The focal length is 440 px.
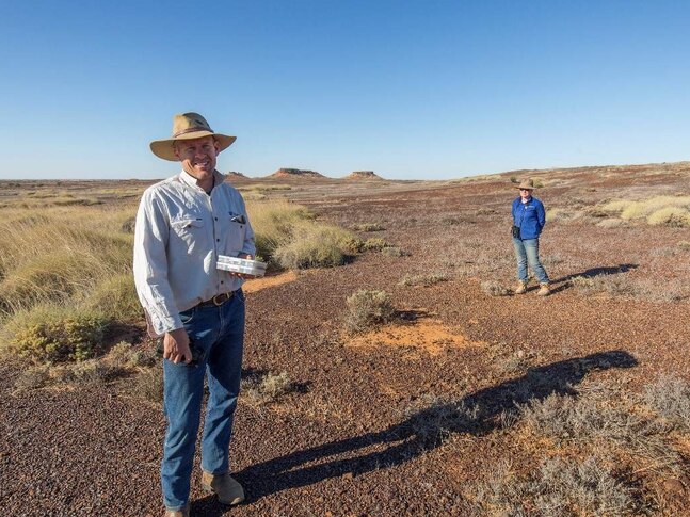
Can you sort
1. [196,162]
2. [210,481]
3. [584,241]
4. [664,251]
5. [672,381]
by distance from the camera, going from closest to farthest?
1. [196,162]
2. [210,481]
3. [672,381]
4. [664,251]
5. [584,241]

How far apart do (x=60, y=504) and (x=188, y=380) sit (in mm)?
1289

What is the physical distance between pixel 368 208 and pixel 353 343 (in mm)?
21949

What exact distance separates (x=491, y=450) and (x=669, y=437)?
1259 millimetres

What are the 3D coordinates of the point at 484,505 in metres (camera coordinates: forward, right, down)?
(2.53, 0.81, 1.43)

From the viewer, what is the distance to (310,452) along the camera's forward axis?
3.12 meters

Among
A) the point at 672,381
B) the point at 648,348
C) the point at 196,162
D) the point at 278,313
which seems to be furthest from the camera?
the point at 278,313

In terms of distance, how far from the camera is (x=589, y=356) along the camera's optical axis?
445cm

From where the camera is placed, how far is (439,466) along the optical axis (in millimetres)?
2900

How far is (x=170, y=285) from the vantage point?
2.16 meters

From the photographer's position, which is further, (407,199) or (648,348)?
(407,199)

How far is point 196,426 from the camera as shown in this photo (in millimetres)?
2342

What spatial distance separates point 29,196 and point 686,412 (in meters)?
45.8

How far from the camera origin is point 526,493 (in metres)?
2.57

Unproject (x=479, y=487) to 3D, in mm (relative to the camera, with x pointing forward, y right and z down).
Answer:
(2618, 807, 1373)

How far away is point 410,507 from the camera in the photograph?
2.56m

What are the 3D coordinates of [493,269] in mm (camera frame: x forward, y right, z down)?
(8575, 2916, 210)

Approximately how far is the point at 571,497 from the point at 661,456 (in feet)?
2.61

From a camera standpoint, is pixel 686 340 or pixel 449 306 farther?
pixel 449 306

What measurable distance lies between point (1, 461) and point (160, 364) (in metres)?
1.55

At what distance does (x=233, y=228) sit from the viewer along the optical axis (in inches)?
93.9

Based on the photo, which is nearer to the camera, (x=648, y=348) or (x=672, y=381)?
(x=672, y=381)

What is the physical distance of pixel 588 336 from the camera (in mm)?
5010
